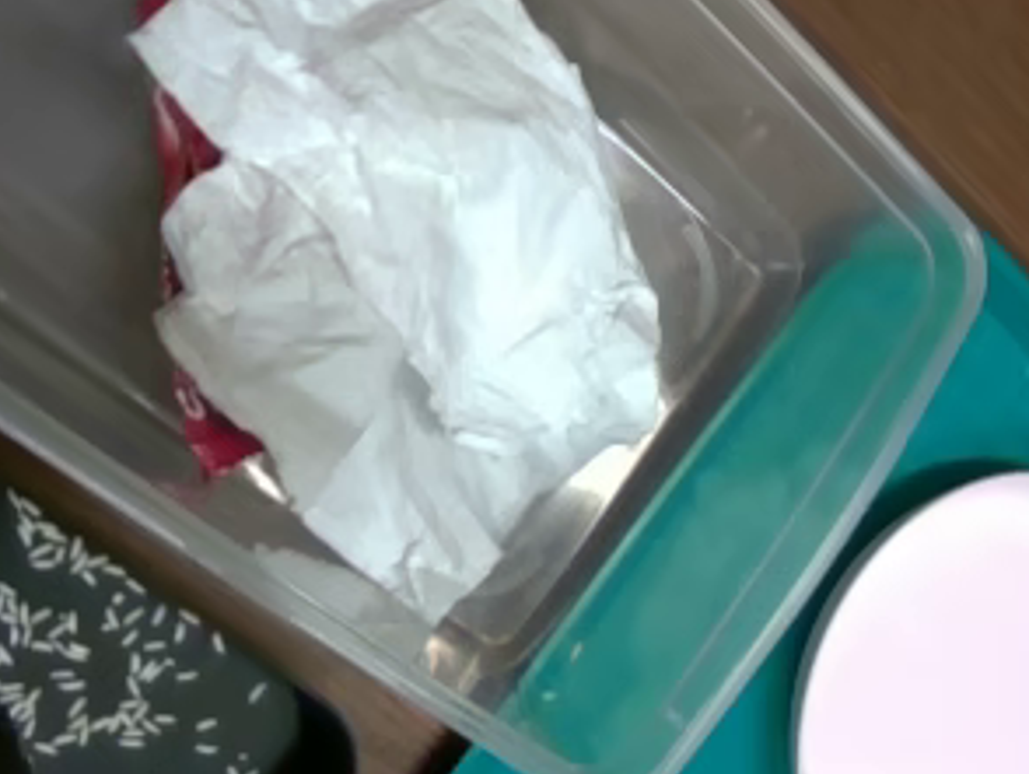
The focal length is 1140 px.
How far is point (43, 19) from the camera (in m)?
0.314
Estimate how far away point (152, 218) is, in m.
0.327
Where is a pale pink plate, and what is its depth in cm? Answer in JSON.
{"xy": [1002, 649], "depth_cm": 44.5}
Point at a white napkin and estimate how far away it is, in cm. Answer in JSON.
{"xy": [411, 316], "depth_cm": 30.4}
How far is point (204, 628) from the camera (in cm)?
33.9
